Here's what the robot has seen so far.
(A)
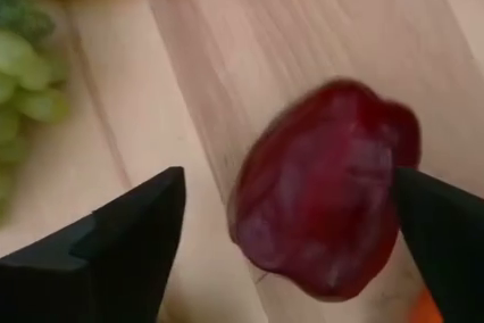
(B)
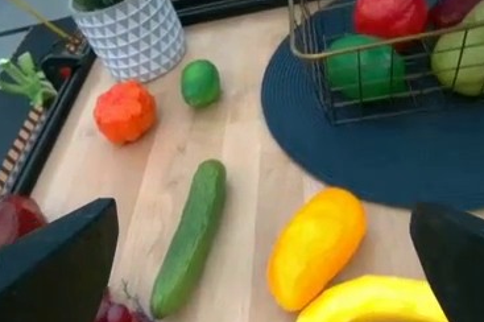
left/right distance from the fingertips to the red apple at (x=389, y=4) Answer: Right: 159 mm.
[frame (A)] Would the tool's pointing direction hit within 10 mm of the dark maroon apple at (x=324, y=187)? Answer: No.
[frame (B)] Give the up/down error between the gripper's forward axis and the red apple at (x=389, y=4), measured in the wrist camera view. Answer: Up: 44 mm.
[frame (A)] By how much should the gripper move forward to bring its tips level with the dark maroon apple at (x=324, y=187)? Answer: About 24 mm.
